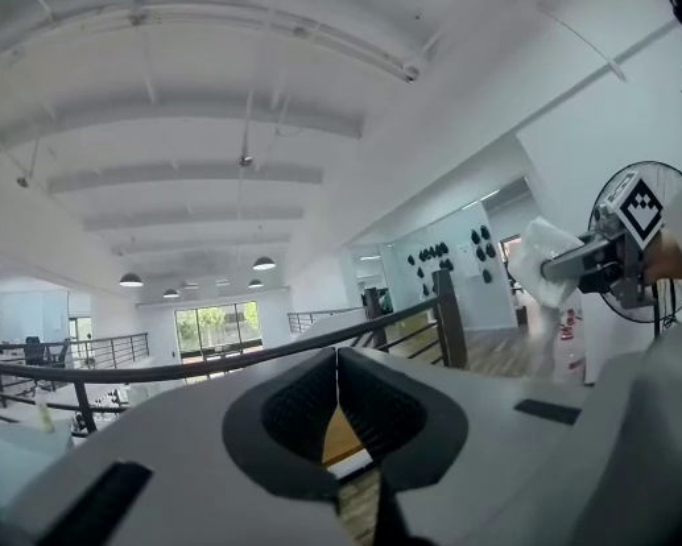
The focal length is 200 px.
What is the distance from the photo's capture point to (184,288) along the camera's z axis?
18.852 ft

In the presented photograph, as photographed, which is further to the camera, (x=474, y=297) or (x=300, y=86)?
(x=474, y=297)

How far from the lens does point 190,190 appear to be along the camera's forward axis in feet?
9.783

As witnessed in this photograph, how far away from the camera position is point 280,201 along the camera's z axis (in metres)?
4.349

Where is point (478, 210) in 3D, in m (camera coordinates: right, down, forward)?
(2.455, -1.065, 3.051)

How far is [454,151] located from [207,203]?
444.9 cm

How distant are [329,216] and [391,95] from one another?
2366mm

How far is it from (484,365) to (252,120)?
409.4cm

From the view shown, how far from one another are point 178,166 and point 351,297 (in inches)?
157.94

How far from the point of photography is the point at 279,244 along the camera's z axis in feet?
20.125

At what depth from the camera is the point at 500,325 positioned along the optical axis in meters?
3.007

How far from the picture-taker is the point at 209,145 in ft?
7.328

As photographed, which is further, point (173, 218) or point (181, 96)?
point (173, 218)

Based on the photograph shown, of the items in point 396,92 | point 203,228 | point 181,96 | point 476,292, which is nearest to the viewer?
point 181,96

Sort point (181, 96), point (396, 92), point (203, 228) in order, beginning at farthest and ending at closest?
1. point (203, 228)
2. point (396, 92)
3. point (181, 96)

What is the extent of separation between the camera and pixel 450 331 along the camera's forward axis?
1.867 m

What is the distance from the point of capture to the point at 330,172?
3503 mm

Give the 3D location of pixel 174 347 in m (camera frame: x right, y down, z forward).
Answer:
(-6.022, 2.891, 5.844)

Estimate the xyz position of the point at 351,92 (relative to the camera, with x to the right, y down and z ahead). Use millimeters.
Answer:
(156, -2259, 1931)

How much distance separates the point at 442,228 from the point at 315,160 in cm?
282.6

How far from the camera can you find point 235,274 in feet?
21.346

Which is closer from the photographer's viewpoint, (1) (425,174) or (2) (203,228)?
(1) (425,174)

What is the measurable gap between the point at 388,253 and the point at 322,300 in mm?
2049
